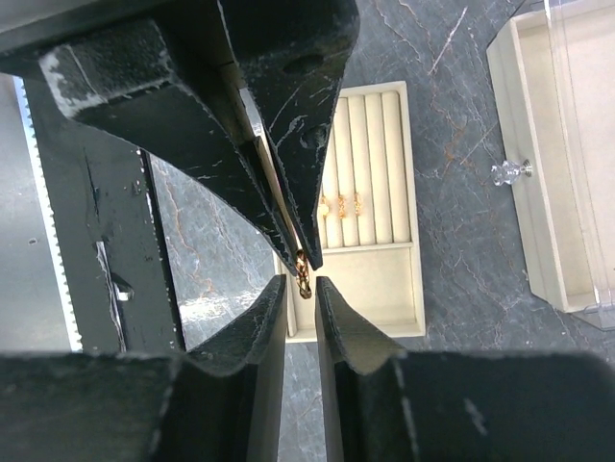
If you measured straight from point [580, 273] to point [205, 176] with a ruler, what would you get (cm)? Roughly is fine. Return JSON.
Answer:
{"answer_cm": 33}
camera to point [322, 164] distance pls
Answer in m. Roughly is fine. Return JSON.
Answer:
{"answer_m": 0.11}
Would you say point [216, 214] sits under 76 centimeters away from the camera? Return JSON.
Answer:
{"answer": true}
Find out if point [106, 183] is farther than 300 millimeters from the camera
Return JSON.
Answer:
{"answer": true}
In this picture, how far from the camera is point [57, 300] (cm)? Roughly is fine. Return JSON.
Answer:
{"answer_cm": 42}
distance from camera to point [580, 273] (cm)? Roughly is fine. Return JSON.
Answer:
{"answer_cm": 30}
